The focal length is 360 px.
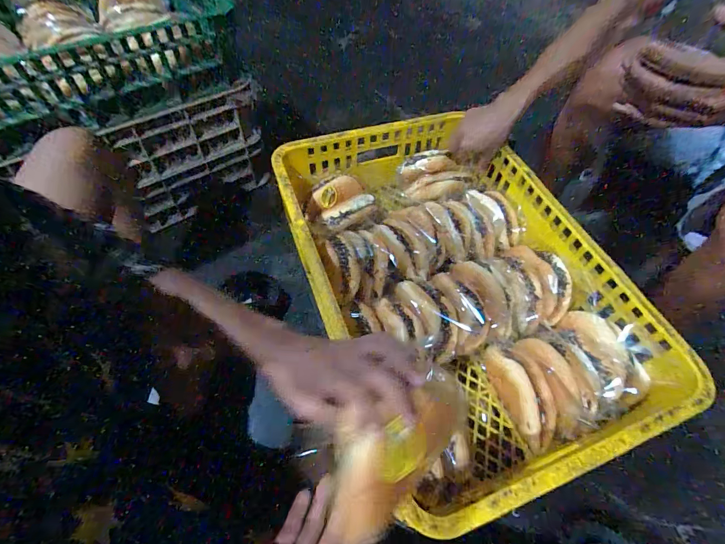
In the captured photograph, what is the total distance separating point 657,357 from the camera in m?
0.479

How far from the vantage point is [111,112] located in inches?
28.30

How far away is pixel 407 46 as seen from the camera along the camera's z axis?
0.525 meters

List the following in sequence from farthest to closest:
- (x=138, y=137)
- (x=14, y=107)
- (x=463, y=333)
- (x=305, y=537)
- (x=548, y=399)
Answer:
1. (x=138, y=137)
2. (x=14, y=107)
3. (x=463, y=333)
4. (x=548, y=399)
5. (x=305, y=537)

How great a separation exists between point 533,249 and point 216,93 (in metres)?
0.713

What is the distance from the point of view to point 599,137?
614mm

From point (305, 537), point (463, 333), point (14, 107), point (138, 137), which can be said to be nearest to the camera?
point (305, 537)

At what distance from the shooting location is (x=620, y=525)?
534mm

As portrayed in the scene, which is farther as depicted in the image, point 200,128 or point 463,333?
point 200,128

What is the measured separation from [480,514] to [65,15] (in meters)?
1.269

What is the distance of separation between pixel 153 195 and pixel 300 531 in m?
0.820

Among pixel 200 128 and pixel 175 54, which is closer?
pixel 175 54

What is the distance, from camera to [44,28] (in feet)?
2.757

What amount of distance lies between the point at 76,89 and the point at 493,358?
847 millimetres

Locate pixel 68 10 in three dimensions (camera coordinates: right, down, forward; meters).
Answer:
(-0.685, -0.610, 0.877)

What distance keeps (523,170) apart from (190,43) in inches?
26.55

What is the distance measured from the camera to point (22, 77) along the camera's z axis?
62.5cm

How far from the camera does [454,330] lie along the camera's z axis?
1.795ft

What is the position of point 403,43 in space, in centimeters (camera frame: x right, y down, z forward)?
(5.8, -32.2, 51.7)

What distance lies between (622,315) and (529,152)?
33.8 centimetres

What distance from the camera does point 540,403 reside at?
18.91 inches

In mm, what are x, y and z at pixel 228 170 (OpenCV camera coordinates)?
(-336, -255, 926)

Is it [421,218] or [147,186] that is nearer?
[421,218]
